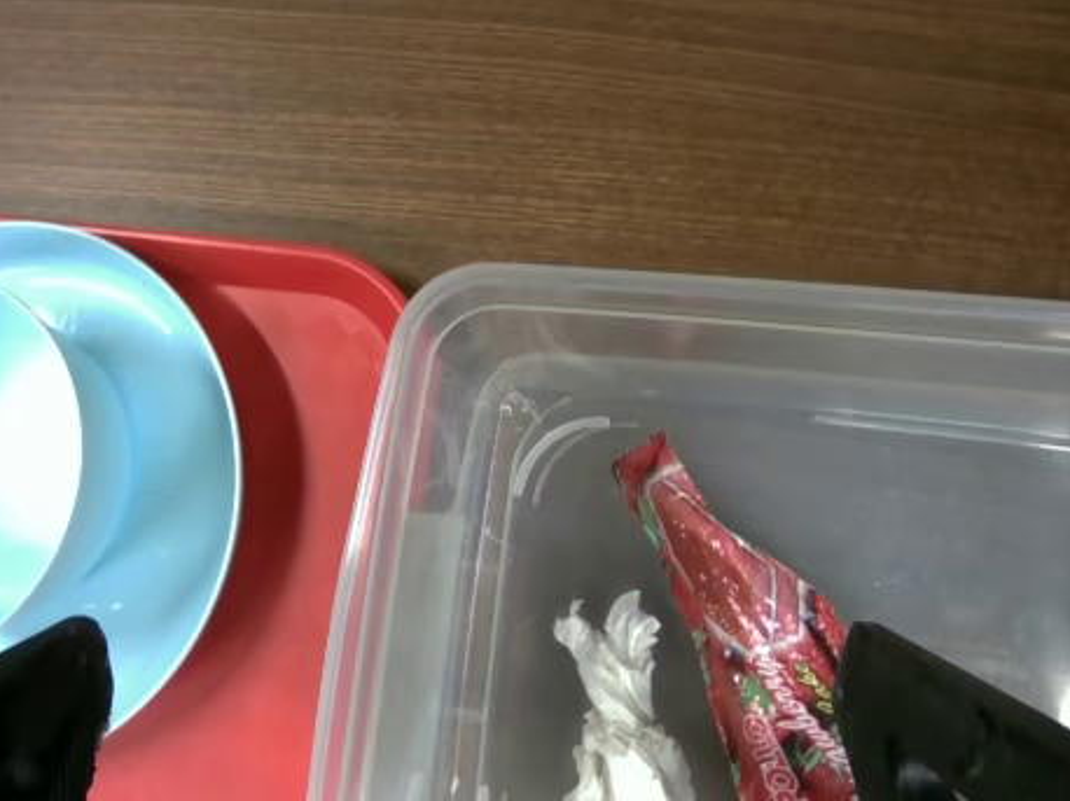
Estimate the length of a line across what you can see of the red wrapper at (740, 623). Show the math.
Actual size: about 3.8 cm
Edge pixels: (695, 641), (819, 593)
Size in pixels = sqrt((819 - 695)^2 + (641 - 593)^2) = 133 px
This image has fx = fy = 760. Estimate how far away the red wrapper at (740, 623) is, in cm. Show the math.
Distance from the camera = focal length * actual size / size in pixels = 760 * 3.8 / 133 = 21.7 cm
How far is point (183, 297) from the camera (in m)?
0.272
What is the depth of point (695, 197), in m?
0.257
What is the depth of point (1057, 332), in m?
0.143
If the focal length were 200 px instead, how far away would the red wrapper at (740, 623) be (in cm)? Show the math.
Distance from the camera = focal length * actual size / size in pixels = 200 * 3.8 / 133 = 5.7 cm
